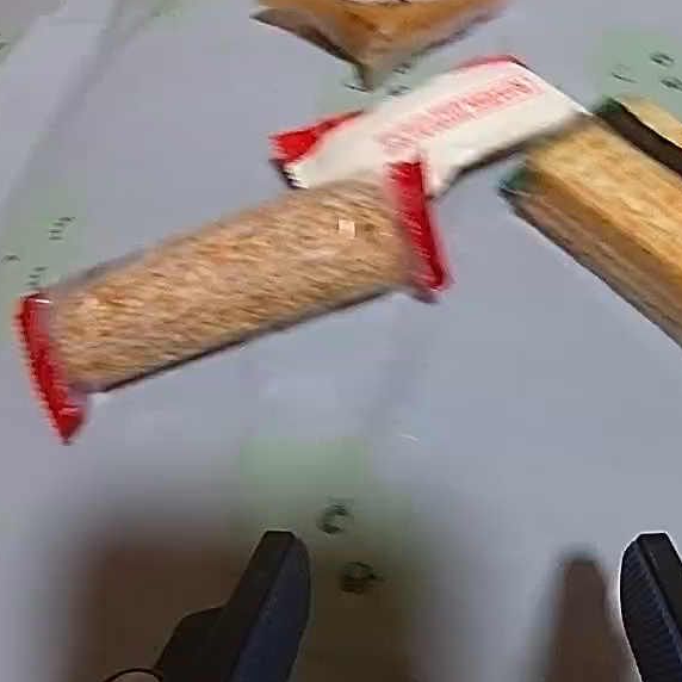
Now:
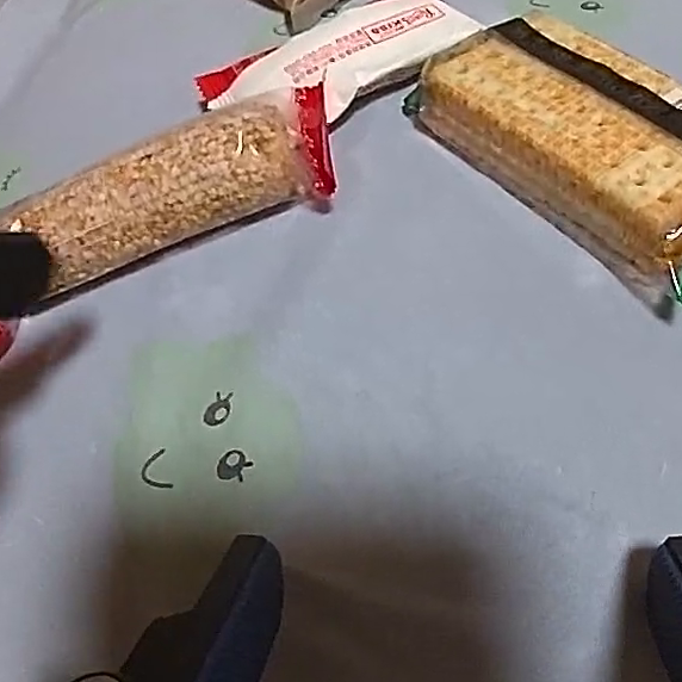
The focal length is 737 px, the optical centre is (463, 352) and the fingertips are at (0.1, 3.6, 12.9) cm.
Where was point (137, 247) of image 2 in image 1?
[231, 331]
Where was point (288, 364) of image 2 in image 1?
[406, 470]
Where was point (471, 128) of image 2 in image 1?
[579, 222]
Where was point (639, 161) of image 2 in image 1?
out of view
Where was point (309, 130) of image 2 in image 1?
[413, 214]
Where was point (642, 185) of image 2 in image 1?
out of view
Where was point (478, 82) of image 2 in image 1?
[588, 176]
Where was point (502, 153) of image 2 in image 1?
[612, 252]
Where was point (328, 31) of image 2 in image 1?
[419, 99]
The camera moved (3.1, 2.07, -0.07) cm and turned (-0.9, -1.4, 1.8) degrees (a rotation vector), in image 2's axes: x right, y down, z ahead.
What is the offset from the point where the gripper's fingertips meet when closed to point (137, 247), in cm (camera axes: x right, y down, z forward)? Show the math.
Match in image 1: (231, 331)
Lens distortion: too large to triangulate
Depth: about 17.5 cm
Right of the camera: about -8.4 cm
Down from the camera: about -2.7 cm
Offset = (right, down, depth) - fingertips = (-8.4, -2.7, 17.5) - (0.1, 3.6, 12.9) = (-8.5, -6.3, 4.6) cm
Between the fingers? no
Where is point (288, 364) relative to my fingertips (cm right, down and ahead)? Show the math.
Match in image 1: (406, 470)
Lens distortion: small
Corrected for the turn = (406, 470) rotated by (0.9, 1.4, -1.8) degrees = (428, 459)
Parallax in x = 428 - 288 = 140 px
Pixels from centre = 428 - 463 = -35 px
Depth = (focal length * move right - pixels from centre * move ahead) / parallax = (737 * 3.1 - (-35) * (-0.07)) / 140 = (2284.7 - 2.45) / 140 = 2282.25 / 140 = 16.3 cm
Right of the camera = (x - centre x) * depth / focal length = (288 - 463) * 16.3 / 737 = -3.9 cm
Down from the camera = (y - centre y) * depth / focal length = (364 - 352) * 16.3 / 737 = 0.3 cm
Offset = (right, down, depth) - fingertips = (-3.9, 0.3, 16.3) - (0.1, 3.6, 12.9) = (-4.0, -3.3, 3.4) cm
Between the fingers? no
